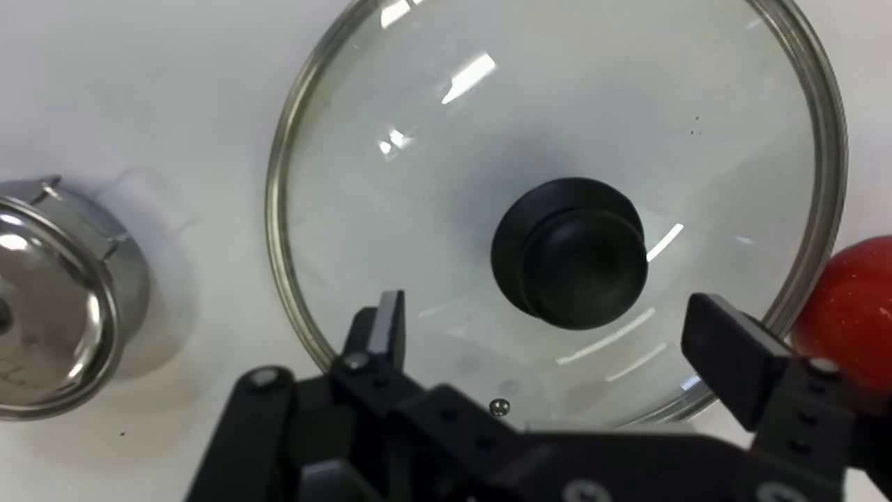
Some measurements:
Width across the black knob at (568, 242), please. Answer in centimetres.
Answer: approx. 5.9 centimetres
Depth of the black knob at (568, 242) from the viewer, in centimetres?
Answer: approx. 18.5 centimetres
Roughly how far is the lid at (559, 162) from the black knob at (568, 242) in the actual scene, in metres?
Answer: approx. 0.063 metres
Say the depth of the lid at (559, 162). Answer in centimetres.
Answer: approx. 23.6 centimetres
